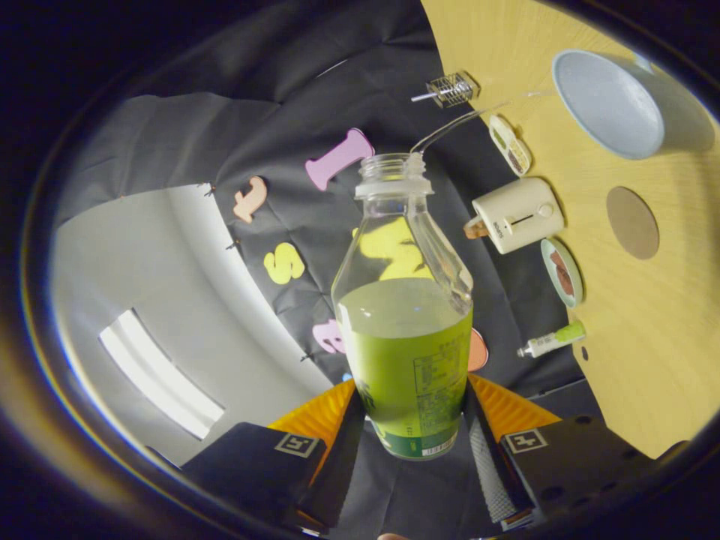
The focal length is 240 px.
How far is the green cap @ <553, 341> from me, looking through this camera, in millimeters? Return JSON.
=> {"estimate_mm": 484}
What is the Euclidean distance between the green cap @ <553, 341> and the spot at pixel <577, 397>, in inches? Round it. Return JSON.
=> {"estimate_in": 18}
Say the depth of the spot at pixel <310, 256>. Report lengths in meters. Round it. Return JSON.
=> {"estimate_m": 0.99}
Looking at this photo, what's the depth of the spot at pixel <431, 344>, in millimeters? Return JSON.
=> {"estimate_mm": 77}
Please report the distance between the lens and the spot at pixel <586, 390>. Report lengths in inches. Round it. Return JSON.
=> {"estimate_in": 20}
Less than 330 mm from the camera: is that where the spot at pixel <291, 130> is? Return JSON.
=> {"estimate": false}
